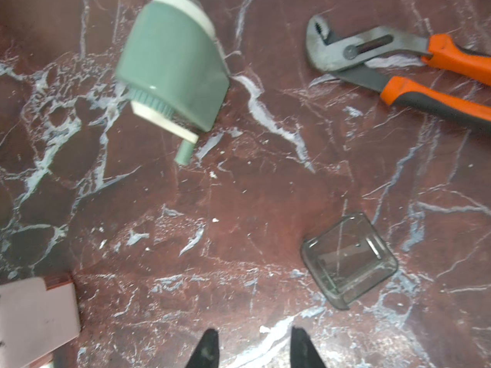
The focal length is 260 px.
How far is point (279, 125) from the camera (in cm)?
24.0
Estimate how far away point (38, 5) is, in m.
0.306
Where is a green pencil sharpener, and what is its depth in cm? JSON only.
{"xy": [169, 65], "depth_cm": 17.6}
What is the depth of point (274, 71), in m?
0.244
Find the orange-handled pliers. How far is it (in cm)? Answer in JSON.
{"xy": [477, 71], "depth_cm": 19.8}
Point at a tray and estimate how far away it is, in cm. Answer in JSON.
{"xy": [350, 260], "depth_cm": 22.0}
